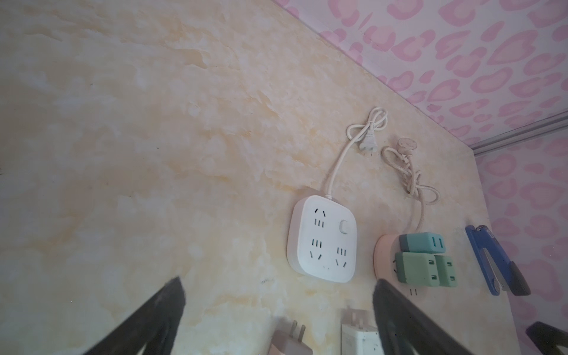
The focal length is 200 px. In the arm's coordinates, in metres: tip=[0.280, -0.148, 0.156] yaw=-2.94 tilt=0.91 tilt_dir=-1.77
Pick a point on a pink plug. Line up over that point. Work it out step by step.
Pink plug: at (290, 341)
Spot straight below the gripper: (212, 271)
Offset right in the picture: about 0.083 m
Offset up in the picture: about -0.066 m
Picture right, in the arm's axes = (cos(yaw), sin(yaw)) = (cos(-2.94), sin(-2.94)) = (-0.980, -0.200)
Picture up, in the arm's axes = (-sin(yaw), cos(yaw)) = (0.200, -0.980)
Move = offset right * picture right + offset up * picture up = 0.083 * (-0.980, -0.200) + (-0.066) * (0.200, -0.980) = (-0.095, 0.048) m
Goal = tip + move = (0.280, -0.148) + (-0.095, 0.048) = (0.185, -0.100) m
Length of the move = sqrt((-0.095)^2 + 0.048^2) = 0.106 m
Lined up before the move (within 0.02 m)? 0.106 >= 0.02, so no
